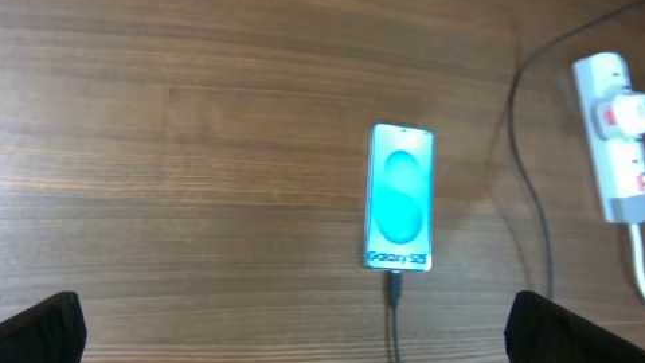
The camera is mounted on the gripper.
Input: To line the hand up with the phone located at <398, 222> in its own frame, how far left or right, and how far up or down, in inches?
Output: 3.9 inches right and 6.9 inches down
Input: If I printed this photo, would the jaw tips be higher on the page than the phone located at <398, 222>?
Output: no
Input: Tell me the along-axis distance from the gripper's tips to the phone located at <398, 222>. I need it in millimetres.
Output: approximately 293 millimetres
